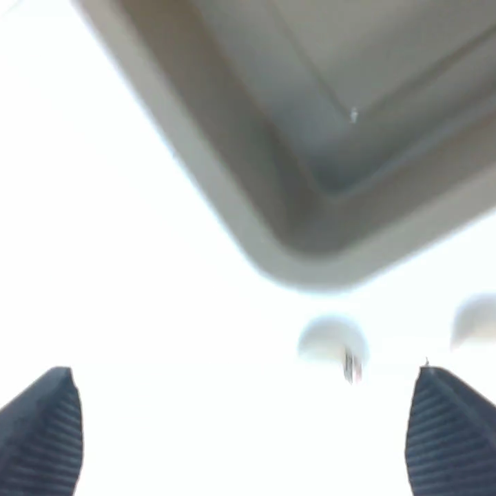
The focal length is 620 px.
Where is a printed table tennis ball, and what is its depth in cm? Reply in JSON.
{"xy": [492, 321], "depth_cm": 29.7}
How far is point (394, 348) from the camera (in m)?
0.307
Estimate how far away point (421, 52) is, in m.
0.293
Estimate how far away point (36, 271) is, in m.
0.345
